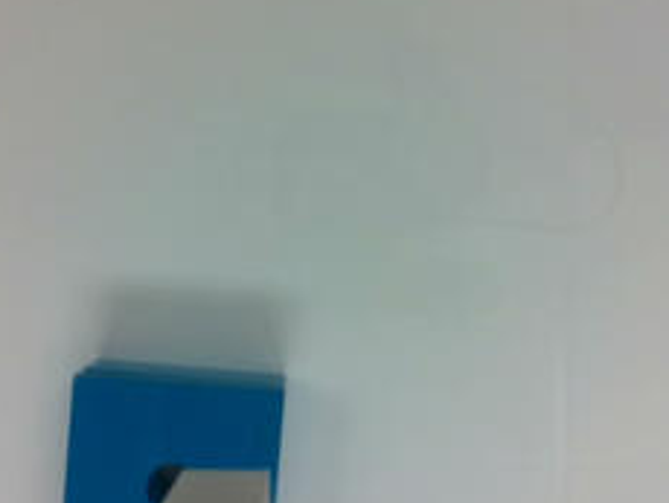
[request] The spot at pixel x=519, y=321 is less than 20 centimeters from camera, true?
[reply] No.
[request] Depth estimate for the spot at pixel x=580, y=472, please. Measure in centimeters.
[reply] 31.2 centimeters.
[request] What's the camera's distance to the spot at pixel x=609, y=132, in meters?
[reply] 0.309 meters.
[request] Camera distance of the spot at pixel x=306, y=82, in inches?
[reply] 12.1 inches.
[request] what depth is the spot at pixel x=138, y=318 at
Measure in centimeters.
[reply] 30.7 centimeters.
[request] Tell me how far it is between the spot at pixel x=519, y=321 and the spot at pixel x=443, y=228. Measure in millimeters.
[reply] 41 millimeters.
